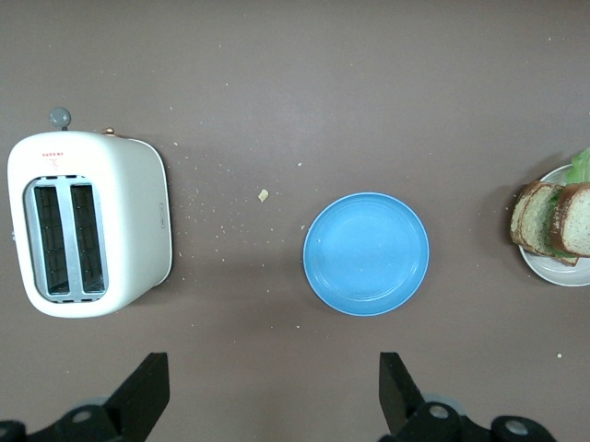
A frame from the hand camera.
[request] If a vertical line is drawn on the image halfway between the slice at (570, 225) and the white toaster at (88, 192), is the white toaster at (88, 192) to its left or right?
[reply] Left.
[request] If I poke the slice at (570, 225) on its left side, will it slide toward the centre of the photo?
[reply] No.
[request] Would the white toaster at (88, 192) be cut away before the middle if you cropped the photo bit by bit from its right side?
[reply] No.
